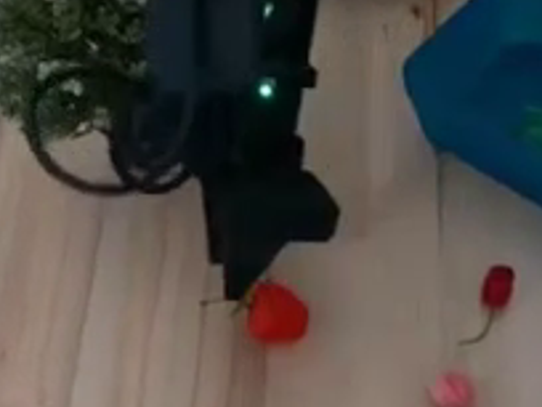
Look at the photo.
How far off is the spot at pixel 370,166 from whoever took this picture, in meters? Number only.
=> 0.671
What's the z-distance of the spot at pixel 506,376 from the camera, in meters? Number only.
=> 0.559
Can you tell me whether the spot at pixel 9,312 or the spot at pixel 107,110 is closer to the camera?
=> spot at pixel 107,110
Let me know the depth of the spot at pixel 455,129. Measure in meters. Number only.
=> 0.609
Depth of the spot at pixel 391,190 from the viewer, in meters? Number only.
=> 0.655
